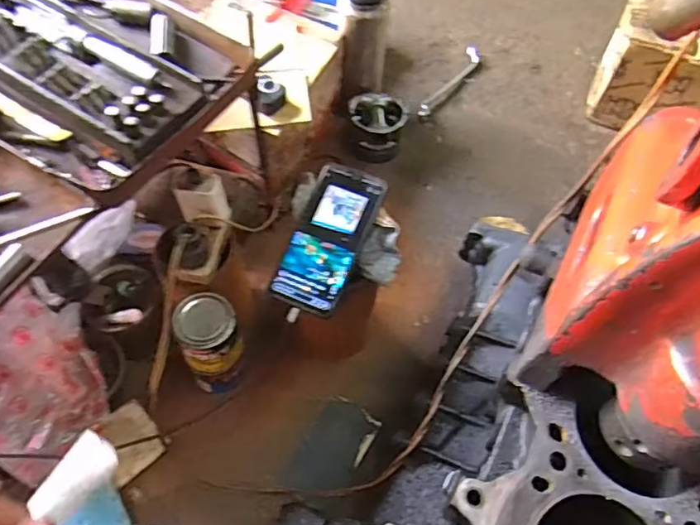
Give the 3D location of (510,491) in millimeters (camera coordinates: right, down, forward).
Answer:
(111, 157, 393)

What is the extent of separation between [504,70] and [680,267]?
3.014ft

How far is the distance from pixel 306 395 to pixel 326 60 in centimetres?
48.2

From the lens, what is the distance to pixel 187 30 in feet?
1.837

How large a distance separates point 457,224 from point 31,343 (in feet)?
2.021

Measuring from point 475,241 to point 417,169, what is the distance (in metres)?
0.233

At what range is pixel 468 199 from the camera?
948 millimetres

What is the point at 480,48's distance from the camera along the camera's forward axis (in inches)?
45.18

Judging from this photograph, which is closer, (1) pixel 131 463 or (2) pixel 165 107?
(2) pixel 165 107

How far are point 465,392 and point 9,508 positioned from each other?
0.439m

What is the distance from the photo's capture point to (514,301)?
0.675m

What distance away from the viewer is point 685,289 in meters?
0.286

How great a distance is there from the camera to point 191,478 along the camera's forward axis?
27.44 inches

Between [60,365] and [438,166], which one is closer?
[60,365]

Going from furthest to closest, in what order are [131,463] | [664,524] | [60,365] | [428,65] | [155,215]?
[428,65]
[155,215]
[131,463]
[60,365]
[664,524]

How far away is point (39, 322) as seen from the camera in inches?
24.58

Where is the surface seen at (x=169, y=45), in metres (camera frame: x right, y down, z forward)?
(-0.173, -0.207, 0.544)

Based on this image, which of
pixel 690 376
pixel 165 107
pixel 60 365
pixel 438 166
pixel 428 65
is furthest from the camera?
pixel 428 65

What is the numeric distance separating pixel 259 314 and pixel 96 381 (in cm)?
22.4

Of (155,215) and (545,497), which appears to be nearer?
(545,497)

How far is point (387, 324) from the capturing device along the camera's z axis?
0.805 metres

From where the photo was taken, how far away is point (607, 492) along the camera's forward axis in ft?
1.305

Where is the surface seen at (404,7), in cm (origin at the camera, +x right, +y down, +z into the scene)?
(11.3, -53.3, 119.6)
